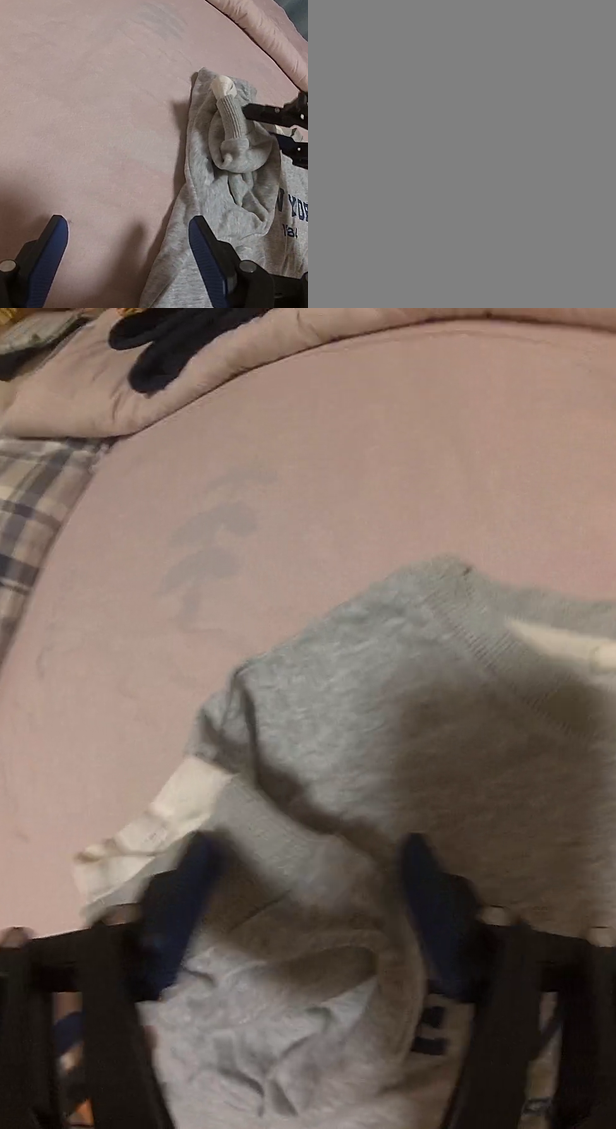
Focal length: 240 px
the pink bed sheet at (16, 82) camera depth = 0.151 metres
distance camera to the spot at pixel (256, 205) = 0.205 metres
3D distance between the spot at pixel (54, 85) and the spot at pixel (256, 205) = 0.207 metres
